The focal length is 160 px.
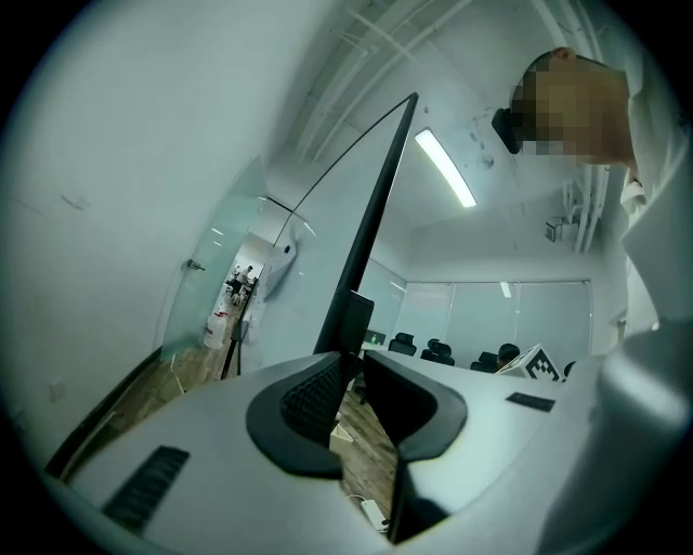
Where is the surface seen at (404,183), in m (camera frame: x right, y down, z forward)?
(1.038, -1.651, 2.705)

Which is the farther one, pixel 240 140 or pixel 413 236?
pixel 413 236

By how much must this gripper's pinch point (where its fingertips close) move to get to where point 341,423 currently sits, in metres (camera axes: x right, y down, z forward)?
(-0.076, 1.555, 1.278)

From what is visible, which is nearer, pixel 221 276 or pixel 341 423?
pixel 341 423

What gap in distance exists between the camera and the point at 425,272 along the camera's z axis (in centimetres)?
352.6

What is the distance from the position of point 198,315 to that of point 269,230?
5.438 feet

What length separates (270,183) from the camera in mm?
2284

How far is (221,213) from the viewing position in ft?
4.472

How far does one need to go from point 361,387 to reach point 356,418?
0.936 m

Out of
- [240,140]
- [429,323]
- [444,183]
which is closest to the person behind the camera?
[240,140]

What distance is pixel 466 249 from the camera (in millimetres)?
2846

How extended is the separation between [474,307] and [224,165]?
151.44 inches

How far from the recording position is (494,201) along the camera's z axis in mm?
2212

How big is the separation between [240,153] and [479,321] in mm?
3910

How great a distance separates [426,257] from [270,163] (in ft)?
12.061

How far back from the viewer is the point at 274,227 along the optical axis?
2.546m

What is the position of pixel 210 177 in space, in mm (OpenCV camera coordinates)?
(-1091, -764, 957)

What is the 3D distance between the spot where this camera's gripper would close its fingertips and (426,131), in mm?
1886

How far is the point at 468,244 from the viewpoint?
2.836 metres

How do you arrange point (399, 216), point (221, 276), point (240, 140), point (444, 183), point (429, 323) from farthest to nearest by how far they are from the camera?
point (399, 216) > point (429, 323) > point (444, 183) > point (221, 276) > point (240, 140)

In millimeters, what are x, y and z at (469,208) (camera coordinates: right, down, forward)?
(2374, -1267, 2649)

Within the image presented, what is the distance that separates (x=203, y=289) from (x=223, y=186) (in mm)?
1140

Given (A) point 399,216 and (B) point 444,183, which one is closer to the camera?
(B) point 444,183

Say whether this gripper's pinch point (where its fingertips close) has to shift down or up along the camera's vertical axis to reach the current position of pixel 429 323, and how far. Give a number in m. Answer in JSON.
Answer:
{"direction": "down", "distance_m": 0.951}

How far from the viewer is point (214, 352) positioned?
1678mm

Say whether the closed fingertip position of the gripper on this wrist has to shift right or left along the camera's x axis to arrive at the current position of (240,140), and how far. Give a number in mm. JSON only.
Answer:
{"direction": "left", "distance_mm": 952}

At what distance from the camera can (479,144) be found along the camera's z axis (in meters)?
1.520
